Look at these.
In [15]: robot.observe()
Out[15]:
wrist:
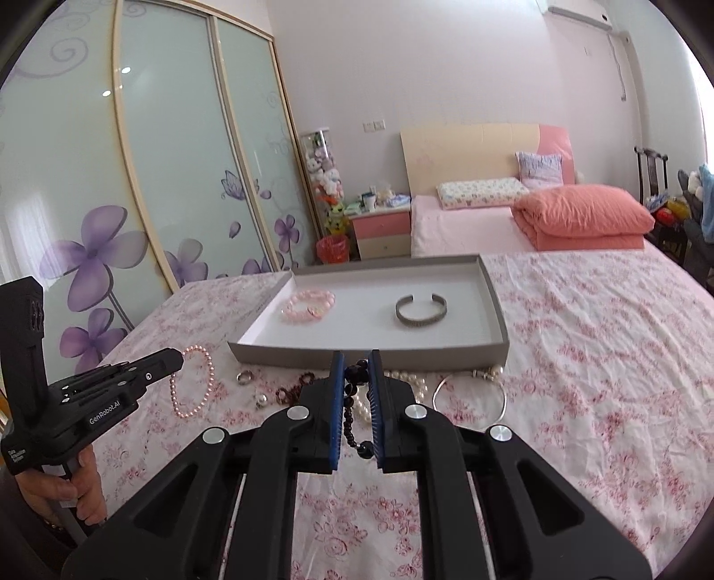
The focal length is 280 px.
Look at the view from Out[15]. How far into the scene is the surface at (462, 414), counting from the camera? 8.3in.
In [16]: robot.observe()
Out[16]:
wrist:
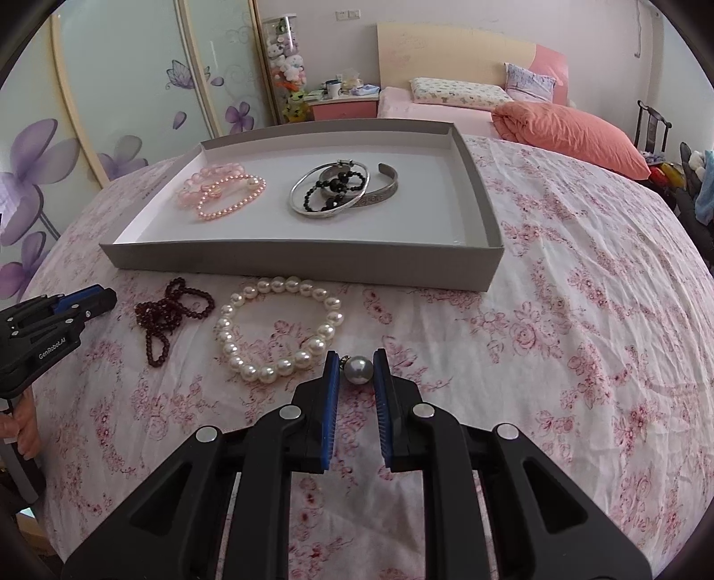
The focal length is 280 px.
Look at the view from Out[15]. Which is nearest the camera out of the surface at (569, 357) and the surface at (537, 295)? The surface at (569, 357).
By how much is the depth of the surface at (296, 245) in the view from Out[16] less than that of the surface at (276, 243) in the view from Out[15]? 65.6in.
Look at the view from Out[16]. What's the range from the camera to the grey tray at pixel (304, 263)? 5.9in.
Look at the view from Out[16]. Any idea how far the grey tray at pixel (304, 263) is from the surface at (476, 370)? 4.2in.
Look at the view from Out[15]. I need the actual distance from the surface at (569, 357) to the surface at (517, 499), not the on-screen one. 10.3in.
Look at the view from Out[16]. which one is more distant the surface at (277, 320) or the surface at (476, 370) The surface at (277, 320).
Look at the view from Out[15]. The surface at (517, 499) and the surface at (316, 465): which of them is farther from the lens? The surface at (316, 465).
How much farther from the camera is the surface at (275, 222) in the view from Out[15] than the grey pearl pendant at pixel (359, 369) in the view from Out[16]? 66.2in.
